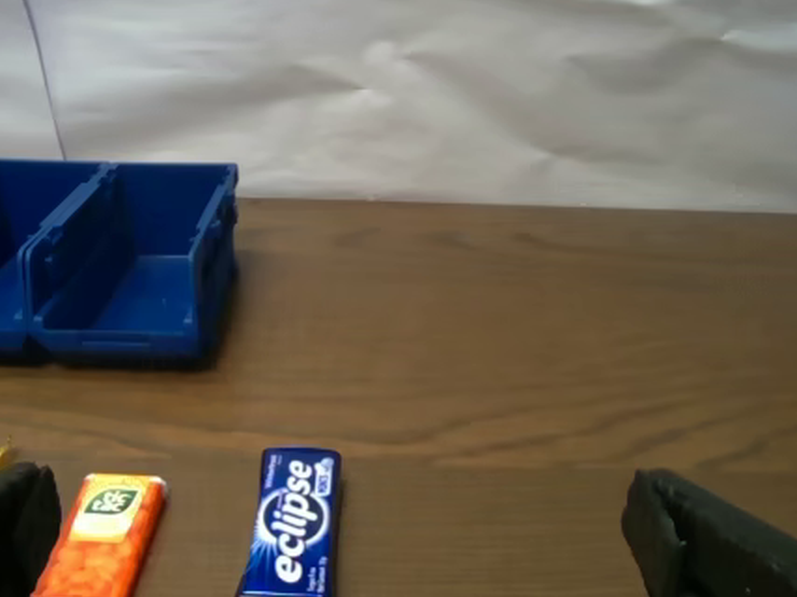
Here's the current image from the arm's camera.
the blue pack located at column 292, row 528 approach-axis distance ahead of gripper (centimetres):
10.1
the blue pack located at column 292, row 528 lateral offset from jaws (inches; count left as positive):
1.0
